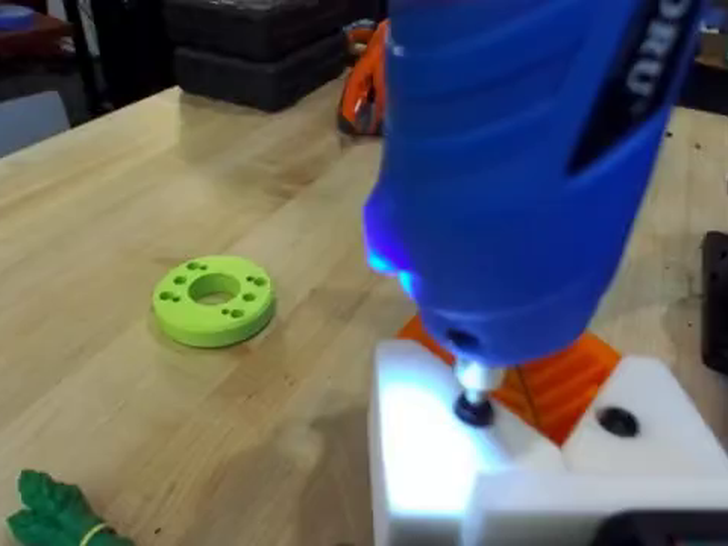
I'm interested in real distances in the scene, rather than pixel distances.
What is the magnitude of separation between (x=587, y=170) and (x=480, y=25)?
3.1 cm

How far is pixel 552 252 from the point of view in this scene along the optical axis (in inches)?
4.16

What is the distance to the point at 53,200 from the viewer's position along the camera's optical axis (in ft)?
1.75

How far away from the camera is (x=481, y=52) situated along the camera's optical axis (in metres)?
0.09

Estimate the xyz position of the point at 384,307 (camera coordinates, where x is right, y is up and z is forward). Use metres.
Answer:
(0.016, -0.027, 0.437)

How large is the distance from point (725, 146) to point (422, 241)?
0.80 m

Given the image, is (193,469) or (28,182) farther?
(28,182)

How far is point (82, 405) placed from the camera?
343 mm

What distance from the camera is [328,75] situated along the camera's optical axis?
0.83m

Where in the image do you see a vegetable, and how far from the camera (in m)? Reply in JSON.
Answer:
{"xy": [58, 508], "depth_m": 0.261}

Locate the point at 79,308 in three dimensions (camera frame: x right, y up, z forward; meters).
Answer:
(-0.215, -0.027, 0.412)

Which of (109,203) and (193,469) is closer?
(193,469)

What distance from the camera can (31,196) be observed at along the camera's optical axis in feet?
1.75

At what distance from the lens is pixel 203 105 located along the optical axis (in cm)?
74.3

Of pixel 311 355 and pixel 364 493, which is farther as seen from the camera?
pixel 311 355

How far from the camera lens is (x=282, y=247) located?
49.3cm

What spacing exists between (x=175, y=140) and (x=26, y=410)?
39.8 cm

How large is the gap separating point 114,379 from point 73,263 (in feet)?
0.48
